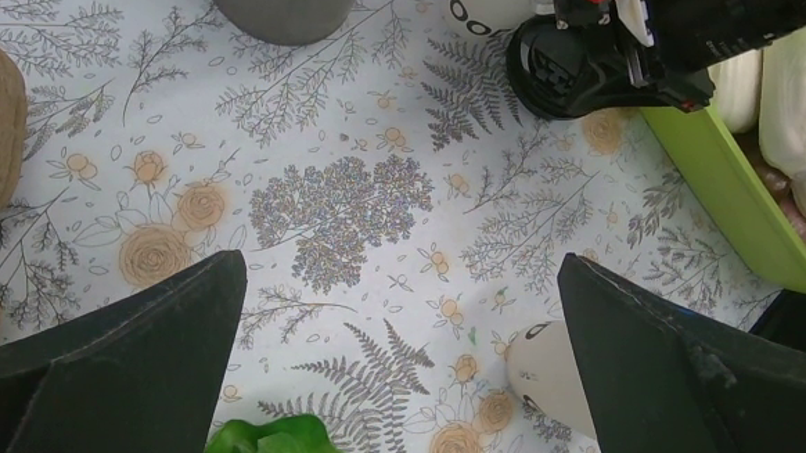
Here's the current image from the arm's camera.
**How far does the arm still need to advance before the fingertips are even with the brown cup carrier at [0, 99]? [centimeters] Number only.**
10.9

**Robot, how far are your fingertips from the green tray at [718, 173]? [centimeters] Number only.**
39.9

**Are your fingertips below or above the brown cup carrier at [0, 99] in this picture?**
below

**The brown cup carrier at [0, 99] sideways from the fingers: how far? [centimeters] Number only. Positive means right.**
-18.5

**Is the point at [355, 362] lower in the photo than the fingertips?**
yes

